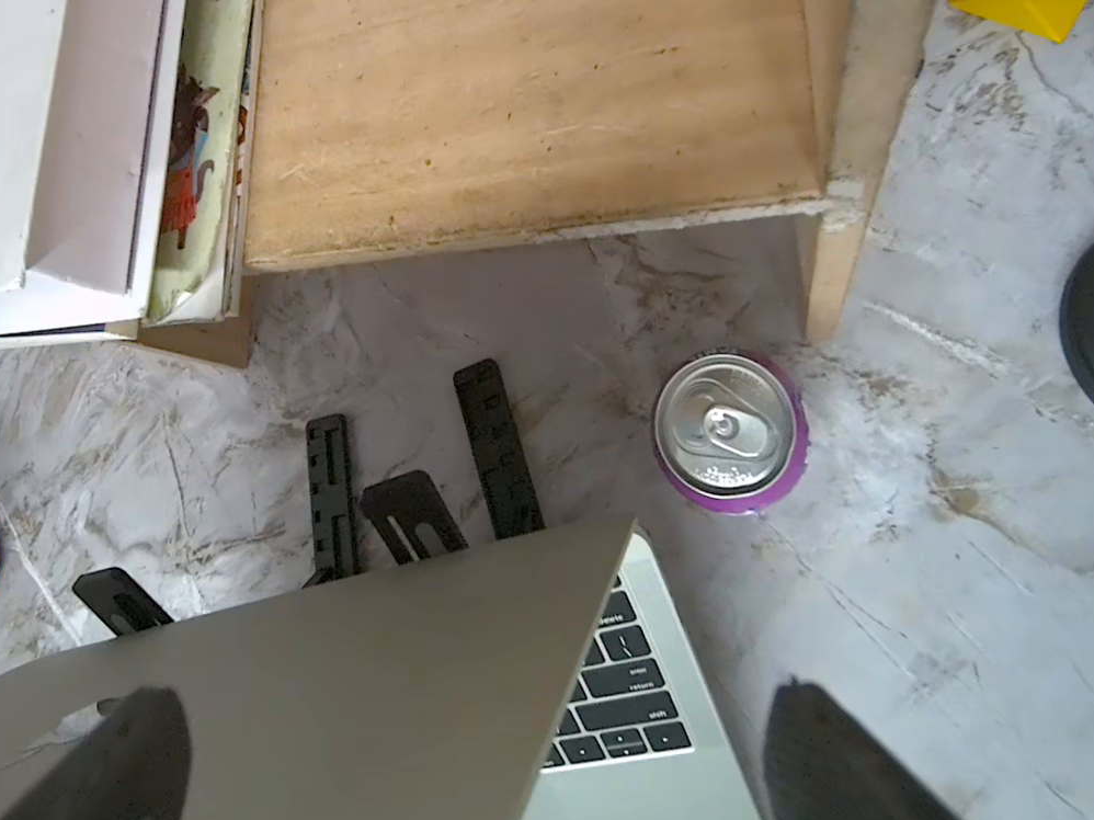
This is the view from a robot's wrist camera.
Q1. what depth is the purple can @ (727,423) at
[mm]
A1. It's about 296 millimeters away.

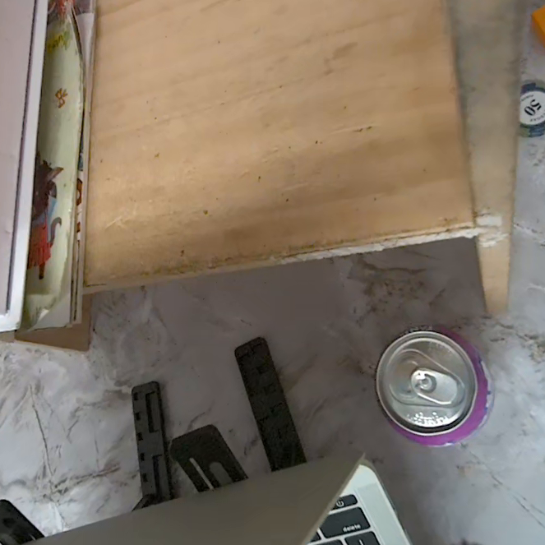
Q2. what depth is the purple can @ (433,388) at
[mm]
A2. It's about 309 millimeters away.

